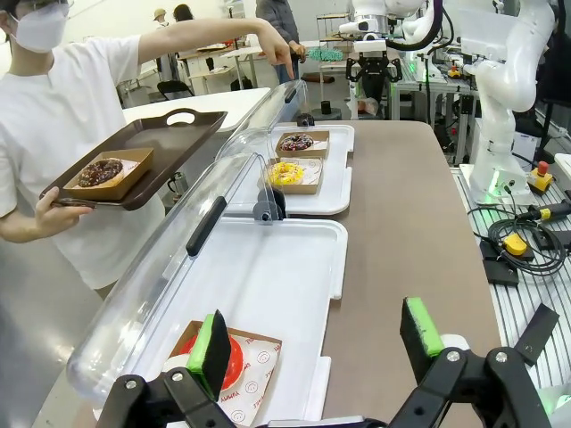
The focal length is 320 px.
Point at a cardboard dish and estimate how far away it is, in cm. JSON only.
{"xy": [318, 151], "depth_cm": 83.4}
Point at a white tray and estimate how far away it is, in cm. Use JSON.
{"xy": [270, 293], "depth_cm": 50.7}
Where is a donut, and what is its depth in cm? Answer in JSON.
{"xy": [103, 173], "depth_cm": 49.3}
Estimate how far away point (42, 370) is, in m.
1.309
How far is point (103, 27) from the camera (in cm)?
370.2
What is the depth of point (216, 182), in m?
0.440
